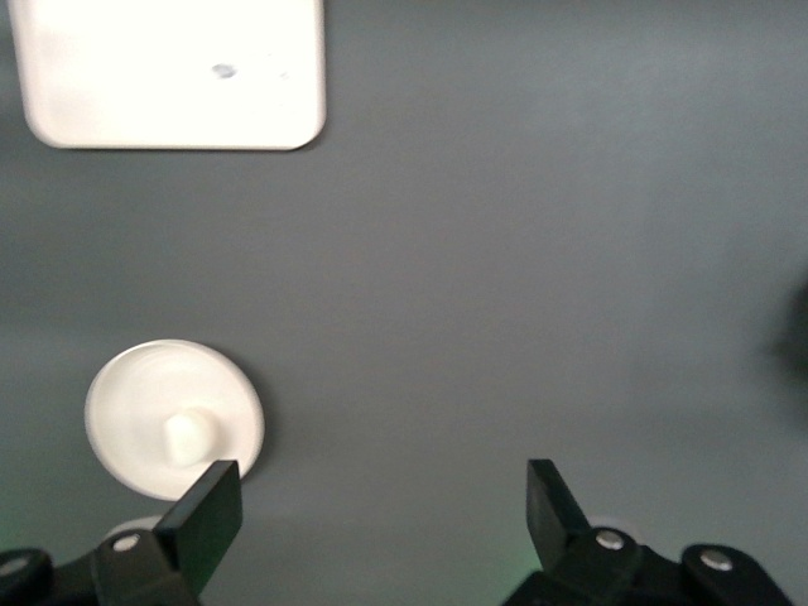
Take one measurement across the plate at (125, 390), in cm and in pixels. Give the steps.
Actual size ≈ 20.3 cm
Opposite edges: (92, 447), (253, 387)
Size in the image = sqrt((253 - 92)^2 + (447 - 387)^2) = 172 px
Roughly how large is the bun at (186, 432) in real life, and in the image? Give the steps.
Actual size ≈ 6.0 cm
Opposite edges: (177, 414), (200, 461)
Size in the image = sqrt((200 - 177)^2 + (461 - 414)^2) = 52 px
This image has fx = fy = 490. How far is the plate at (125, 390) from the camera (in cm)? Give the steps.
Depth = focal length * actual size / size in the image = 490 * 20.3 / 172 = 57.8 cm
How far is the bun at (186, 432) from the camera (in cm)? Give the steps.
Depth = focal length * actual size / size in the image = 490 * 6.0 / 52 = 56.5 cm
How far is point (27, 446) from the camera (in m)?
0.595
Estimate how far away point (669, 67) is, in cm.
51.8
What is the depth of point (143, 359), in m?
0.565
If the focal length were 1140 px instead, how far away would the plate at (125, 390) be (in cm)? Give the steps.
Depth = focal length * actual size / size in the image = 1140 * 20.3 / 172 = 134.5 cm
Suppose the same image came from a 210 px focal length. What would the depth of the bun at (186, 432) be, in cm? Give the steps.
Depth = focal length * actual size / size in the image = 210 * 6.0 / 52 = 24.2 cm
